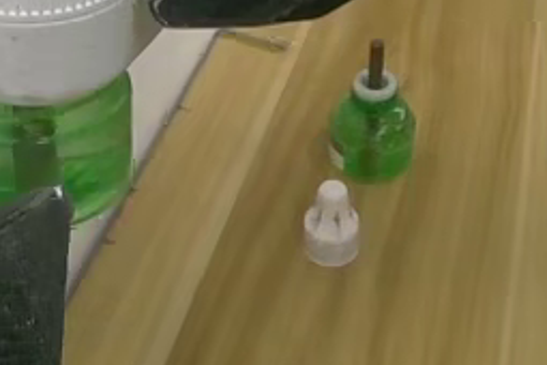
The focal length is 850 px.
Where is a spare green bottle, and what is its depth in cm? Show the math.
Location: (372, 127)
Edge pixels: (331, 111), (412, 111)
Size in the image = 412 - 331 = 81 px
Real size: about 4.0 cm
Distance = focal length * real size / size in the image = 850 * 4.0 / 81 = 42.0 cm
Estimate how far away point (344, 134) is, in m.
0.423
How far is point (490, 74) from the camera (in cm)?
49.0
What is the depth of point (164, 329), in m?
0.363
